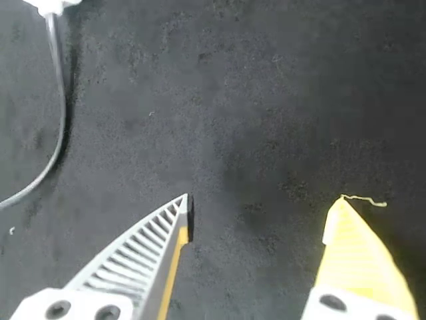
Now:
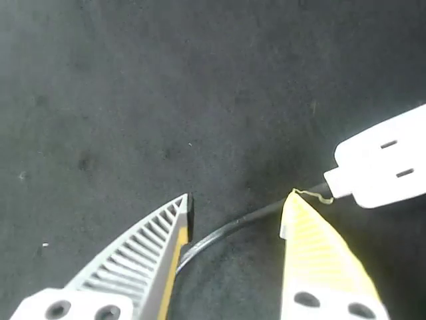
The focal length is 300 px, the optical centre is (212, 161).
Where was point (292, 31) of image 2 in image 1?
out of view
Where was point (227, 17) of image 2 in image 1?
out of view
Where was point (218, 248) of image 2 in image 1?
hidden
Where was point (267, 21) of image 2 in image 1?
out of view
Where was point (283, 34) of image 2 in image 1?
out of view
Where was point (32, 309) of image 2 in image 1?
on the gripper
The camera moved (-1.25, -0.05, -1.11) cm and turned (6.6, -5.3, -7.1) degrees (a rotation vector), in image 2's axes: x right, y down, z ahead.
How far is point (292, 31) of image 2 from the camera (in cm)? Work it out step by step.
Match in image 1: out of view, so can't triangulate
Depth by eye: about 17.2 cm
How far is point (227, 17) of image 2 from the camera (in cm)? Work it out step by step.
Match in image 1: out of view, so can't triangulate
Depth by eye: about 19.5 cm
